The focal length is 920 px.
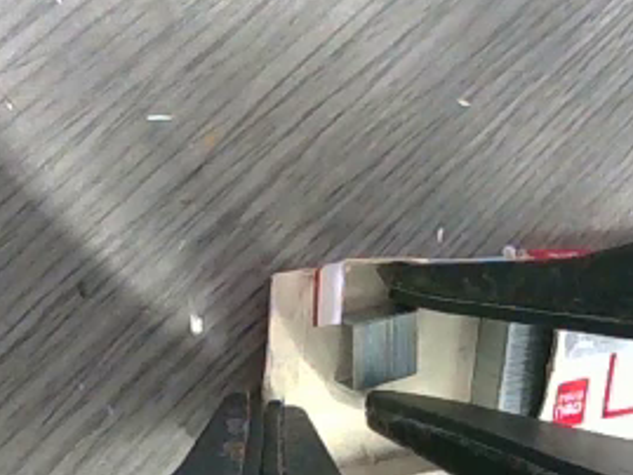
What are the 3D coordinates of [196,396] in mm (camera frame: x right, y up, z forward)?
(-20, -26, 148)

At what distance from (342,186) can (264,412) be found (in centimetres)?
4.1

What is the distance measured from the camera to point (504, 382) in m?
0.172

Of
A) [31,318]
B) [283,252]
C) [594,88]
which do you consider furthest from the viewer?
[594,88]

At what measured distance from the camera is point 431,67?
0.519 feet

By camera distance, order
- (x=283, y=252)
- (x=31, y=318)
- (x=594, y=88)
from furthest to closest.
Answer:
1. (x=594, y=88)
2. (x=283, y=252)
3. (x=31, y=318)

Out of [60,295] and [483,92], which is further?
[483,92]

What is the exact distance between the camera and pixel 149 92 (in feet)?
0.434

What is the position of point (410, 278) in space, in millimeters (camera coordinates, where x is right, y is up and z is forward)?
(15, -7, 154)

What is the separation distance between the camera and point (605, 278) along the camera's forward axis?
0.404ft

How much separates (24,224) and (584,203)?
0.112 meters

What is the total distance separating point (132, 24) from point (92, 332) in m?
0.045

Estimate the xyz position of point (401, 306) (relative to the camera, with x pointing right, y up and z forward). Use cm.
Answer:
(1.5, -1.2, 16.1)

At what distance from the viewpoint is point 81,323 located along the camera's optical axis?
0.135m

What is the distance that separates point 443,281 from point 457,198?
1.02 inches

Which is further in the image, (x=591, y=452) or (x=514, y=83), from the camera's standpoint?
(x=514, y=83)

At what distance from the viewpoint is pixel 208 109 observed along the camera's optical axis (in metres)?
0.138

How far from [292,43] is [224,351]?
0.163 feet

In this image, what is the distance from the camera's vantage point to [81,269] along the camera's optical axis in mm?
133

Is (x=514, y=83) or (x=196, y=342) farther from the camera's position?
(x=514, y=83)

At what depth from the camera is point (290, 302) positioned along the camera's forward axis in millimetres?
152

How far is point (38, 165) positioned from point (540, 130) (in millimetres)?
94

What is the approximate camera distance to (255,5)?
0.138m
